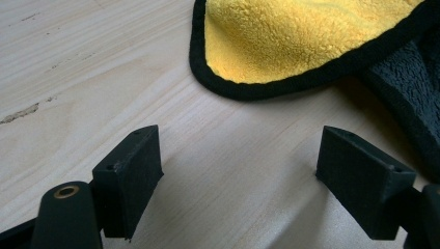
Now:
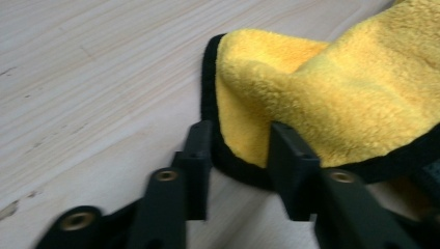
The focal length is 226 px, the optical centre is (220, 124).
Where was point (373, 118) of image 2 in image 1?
[327, 26]
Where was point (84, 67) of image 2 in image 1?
[95, 13]
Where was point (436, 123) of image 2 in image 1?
[384, 31]
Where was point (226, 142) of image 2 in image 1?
[208, 65]
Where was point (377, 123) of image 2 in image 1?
[331, 30]
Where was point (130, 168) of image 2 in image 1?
[127, 84]
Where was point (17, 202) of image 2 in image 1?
[38, 104]
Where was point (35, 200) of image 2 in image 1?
[52, 103]
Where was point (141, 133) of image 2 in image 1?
[139, 60]
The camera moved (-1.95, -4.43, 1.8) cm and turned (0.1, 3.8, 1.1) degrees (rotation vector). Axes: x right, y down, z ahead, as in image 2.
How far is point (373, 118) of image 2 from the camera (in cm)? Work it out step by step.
Match in image 1: (327, 26)
Lens distortion: small
With the camera's turn undone = (327, 26) rotated by (-0.1, -3.8, -1.1) degrees = (307, 27)
Shift in y = 27 - 118 = -91 px
Pixels from centre = 27 - 124 = -97 px
Depth = (focal length * move down - pixels from centre * move ahead) / shift = (226 * (-4.43) - (-97) * 1.8) / (-91) = (-1001.18 - (-174.6)) / (-91) = -826.58 / (-91) = 9.1 cm
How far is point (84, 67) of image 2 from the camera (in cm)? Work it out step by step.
Match in image 1: (95, 13)
Lens distortion: small
With the camera's turn undone = (95, 13) rotated by (-0.1, -3.8, -1.1) degrees = (73, 12)
Shift in y = 12 - 67 = -55 px
Pixels from centre = 12 - 124 = -112 px
Depth = (focal length * move down - pixels from centre * move ahead) / shift = (226 * (-4.43) - (-112) * 1.8) / (-55) = (-1001.18 - (-201.6)) / (-55) = -799.58 / (-55) = 14.5 cm
